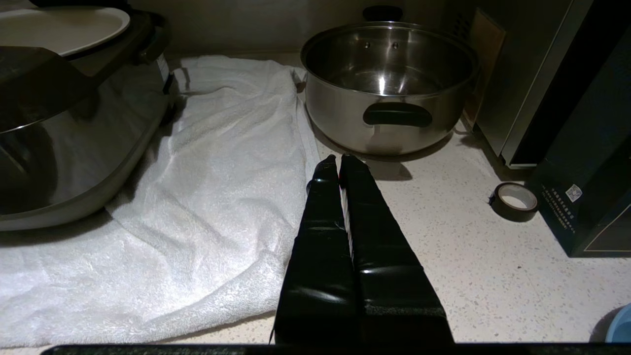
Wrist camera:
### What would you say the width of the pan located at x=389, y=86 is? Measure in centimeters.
21.2 cm

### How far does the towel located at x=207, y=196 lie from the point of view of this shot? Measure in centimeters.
41.0 cm

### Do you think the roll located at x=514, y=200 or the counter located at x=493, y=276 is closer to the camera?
The counter

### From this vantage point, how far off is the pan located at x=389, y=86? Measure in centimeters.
55.3 cm

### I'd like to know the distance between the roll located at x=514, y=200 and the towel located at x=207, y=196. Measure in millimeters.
390 mm

